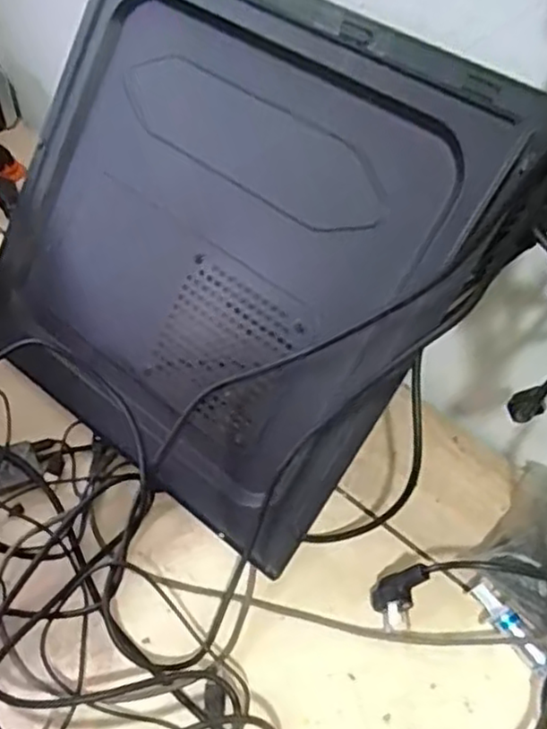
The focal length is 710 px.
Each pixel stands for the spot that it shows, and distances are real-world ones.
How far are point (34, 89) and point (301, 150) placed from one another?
46.0 cm

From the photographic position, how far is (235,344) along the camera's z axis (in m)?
0.557

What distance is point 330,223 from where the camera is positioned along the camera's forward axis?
519mm

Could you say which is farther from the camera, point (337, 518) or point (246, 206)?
point (337, 518)

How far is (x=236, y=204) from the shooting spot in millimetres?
558

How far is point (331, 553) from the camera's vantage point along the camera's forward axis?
587mm

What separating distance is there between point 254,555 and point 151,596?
90 mm

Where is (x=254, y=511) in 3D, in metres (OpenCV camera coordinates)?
(-0.015, 0.117, 0.553)

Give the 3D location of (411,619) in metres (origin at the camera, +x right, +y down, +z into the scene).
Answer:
(0.111, 0.207, 0.567)

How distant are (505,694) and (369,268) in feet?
1.127

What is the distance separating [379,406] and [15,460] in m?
0.311

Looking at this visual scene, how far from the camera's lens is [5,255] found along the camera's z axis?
66.5 centimetres

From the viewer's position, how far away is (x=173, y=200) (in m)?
0.587

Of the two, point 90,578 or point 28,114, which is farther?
point 28,114

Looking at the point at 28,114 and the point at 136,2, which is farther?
the point at 28,114

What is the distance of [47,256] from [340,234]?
0.281m

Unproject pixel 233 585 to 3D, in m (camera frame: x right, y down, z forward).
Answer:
(-0.032, 0.177, 0.553)

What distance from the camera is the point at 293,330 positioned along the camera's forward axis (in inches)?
20.80

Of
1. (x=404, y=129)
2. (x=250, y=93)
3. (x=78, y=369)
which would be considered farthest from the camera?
(x=78, y=369)

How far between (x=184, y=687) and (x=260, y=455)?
0.186m

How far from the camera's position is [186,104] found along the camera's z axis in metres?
0.564

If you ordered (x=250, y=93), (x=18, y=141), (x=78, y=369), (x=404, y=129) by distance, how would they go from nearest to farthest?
(x=404, y=129), (x=250, y=93), (x=78, y=369), (x=18, y=141)

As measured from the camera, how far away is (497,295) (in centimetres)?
57.0
